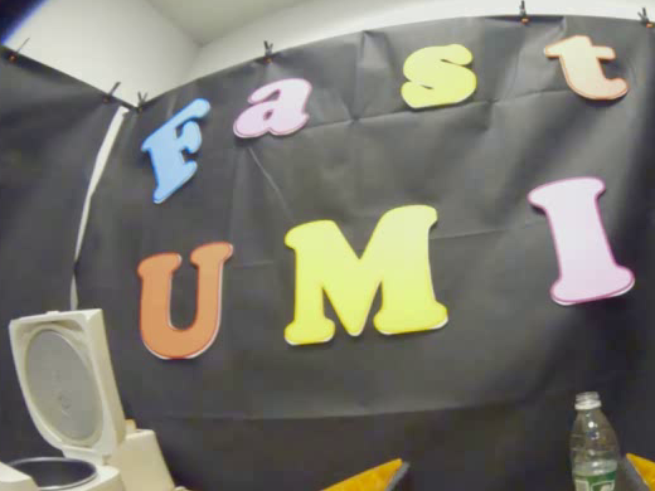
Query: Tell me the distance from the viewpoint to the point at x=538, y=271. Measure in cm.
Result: about 70.8 cm
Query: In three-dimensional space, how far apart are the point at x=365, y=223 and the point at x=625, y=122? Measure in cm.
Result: about 67.6 cm
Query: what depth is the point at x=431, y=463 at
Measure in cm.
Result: about 66.1 cm
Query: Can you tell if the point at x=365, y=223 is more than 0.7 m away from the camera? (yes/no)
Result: yes
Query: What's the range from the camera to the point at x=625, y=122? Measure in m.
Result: about 0.730 m
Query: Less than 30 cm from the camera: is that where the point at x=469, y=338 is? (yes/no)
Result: no
